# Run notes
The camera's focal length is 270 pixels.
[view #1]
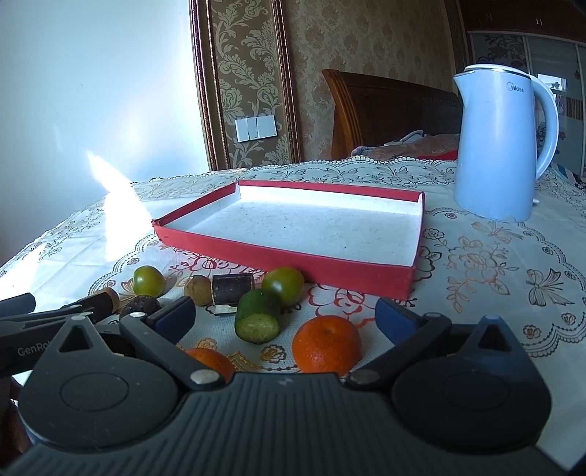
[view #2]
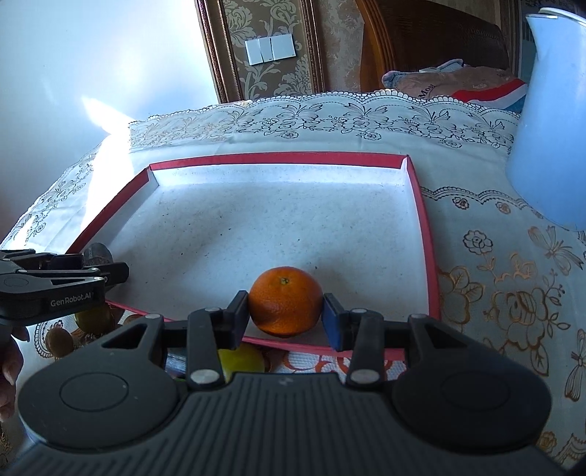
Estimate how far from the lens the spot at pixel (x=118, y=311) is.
About 19.0 cm

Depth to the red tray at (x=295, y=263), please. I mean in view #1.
About 23.7 cm

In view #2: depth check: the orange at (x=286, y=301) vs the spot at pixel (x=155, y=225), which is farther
The spot at pixel (x=155, y=225)

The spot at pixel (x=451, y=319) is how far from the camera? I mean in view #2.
About 14.9 cm

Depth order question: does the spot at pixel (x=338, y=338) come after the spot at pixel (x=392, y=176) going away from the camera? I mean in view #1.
No

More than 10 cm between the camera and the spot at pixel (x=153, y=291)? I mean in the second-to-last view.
Yes

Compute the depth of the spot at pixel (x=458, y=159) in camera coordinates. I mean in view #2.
About 28.4 cm

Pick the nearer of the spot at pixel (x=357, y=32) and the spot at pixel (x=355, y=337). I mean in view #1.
The spot at pixel (x=355, y=337)

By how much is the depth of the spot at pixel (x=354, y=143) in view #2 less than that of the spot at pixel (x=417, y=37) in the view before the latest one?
117.0 cm

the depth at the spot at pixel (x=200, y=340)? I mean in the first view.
About 19.2 cm

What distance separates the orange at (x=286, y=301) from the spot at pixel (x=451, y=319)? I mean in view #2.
About 11.4 cm

